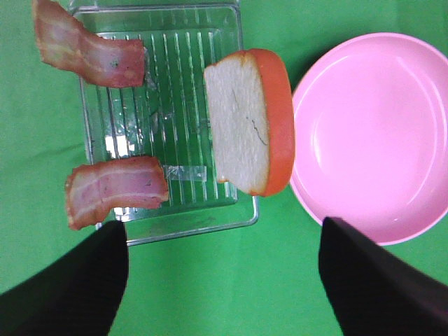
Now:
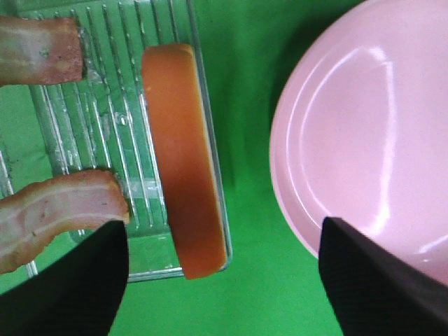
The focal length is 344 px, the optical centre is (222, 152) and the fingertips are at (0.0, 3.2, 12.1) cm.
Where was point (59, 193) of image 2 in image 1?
[114, 174]
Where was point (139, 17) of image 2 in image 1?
[189, 43]
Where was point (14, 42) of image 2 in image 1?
[95, 53]
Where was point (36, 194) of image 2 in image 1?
[104, 170]
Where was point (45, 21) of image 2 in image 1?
[119, 41]
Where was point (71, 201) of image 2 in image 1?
[122, 181]
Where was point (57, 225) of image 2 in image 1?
[112, 200]
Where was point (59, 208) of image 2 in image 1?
[114, 186]
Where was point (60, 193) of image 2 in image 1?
[115, 174]
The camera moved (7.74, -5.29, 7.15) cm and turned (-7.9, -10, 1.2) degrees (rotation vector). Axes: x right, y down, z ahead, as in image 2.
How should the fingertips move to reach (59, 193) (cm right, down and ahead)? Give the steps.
Same point in image 1: (114, 174)
Lens distortion: small
Without the rotation = (114, 174) rotated by (7.9, 10, -1.2) degrees = (177, 128)
Shift in x = 177 − 59 = 118 px
Pixels from centre = 177 − 222 = -45 px
Depth = (focal length × move right − pixels from centre × move ahead) / shift = (344 × 7.74 − (-45) × 7.15) / 118 = (2662.56 − (-321.75)) / 118 = 2984.31 / 118 = 25.3 cm
Right of the camera = (x − centre x) × depth / focal length = (59 − 222) × 25.3 / 344 = -12.0 cm
Down from the camera = (y − centre y) × depth / focal length = (193 − 152) × 25.3 / 344 = 3.0 cm
From the fingertips = (right, down, depth) − fingertips = (-12.0, 3.0, 25.3) − (0.0, 3.2, 12.1) = (-12.0, -0.2, 13.2) cm
Between the fingers? no
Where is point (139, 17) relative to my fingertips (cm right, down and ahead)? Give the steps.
Same point in image 1: (189, 43)
Lens distortion: small
Without the rotation = (189, 43) rotated by (7.9, 10, -1.2) degrees = (246, -12)
Shift in x = 246 − 139 = 107 px
Pixels from centre = 246 − 222 = 24 px
Depth = (focal length × move right − pixels from centre × move ahead) / shift = (344 × 7.74 − 24 × 7.15) / 107 = (2662.56 − 171.6) / 107 = 2490.96 / 107 = 23.3 cm
Right of the camera = (x − centre x) × depth / focal length = (139 − 222) × 23.3 / 344 = -5.6 cm
Down from the camera = (y − centre y) × depth / focal length = (17 − 152) × 23.3 / 344 = -9.1 cm
From the fingertips = (right, down, depth) − fingertips = (-5.6, -9.1, 23.3) − (0.0, 3.2, 12.1) = (-5.6, -12.3, 11.2) cm
Between the fingers? no
